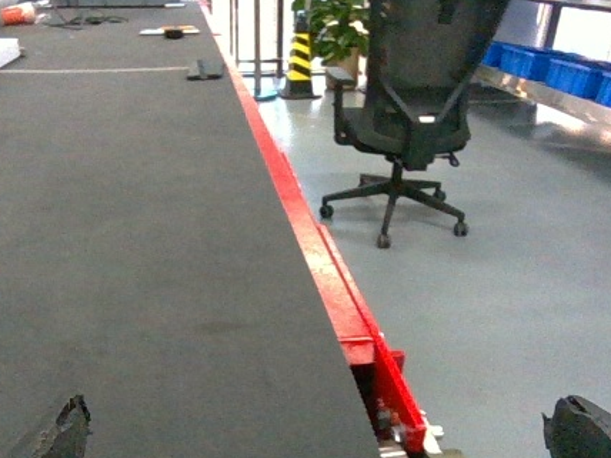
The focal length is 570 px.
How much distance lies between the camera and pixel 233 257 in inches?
24.24

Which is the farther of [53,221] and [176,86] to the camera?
[176,86]

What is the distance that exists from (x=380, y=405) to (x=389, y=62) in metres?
1.895

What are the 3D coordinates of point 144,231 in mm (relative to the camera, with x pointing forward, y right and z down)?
(663, -188, 4)

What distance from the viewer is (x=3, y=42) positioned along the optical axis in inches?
61.22

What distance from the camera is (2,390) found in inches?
16.06

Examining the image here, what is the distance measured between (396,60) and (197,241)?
1.731 m

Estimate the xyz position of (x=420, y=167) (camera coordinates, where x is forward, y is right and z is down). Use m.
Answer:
(2.356, 0.451, -0.238)

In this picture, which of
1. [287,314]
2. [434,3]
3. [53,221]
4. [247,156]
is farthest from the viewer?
[434,3]

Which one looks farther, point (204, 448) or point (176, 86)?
point (176, 86)

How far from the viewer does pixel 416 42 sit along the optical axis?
216.0 centimetres

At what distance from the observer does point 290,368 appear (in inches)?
17.72

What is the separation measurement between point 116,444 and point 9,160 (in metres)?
0.650

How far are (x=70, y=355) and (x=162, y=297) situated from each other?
0.110 meters

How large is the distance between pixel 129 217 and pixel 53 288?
180 mm

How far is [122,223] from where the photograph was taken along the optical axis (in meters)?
0.682

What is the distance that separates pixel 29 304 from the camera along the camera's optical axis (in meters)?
0.511

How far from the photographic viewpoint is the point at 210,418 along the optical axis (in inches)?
15.60

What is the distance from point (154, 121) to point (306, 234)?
0.529 m

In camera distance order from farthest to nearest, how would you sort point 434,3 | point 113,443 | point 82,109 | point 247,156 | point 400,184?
point 400,184 → point 434,3 → point 82,109 → point 247,156 → point 113,443

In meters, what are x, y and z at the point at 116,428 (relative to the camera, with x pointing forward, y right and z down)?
(0.382, -0.132, 0.140)

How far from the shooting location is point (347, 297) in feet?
1.827

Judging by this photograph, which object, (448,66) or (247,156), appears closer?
(247,156)
